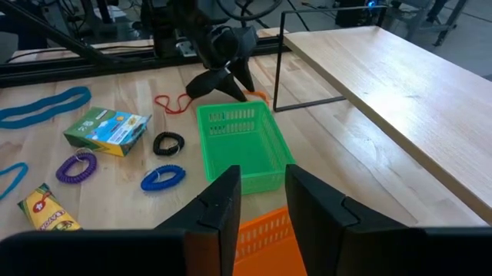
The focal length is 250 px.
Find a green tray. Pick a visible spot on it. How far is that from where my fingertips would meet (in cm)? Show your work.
Where the fingertips would meet: at (269, 179), depth ≈ 10.9 cm
Green tray: at (239, 146), depth ≈ 41.5 cm
Ahead = object depth − fingertip depth = 41.5 − 10.9 = 30.6 cm
Right of the fingertips ≈ -1.9 cm
Down from the fingertips ≈ -0.3 cm
Total distance = √(ahead² + right² + down²) = √(30.6² + (-1.9)² + (-0.3)²) = 30.7 cm
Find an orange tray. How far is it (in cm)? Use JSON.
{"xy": [257, 238], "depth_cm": 26.6}
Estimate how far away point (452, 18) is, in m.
2.905
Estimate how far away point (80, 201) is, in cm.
32.4
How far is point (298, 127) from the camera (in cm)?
45.8
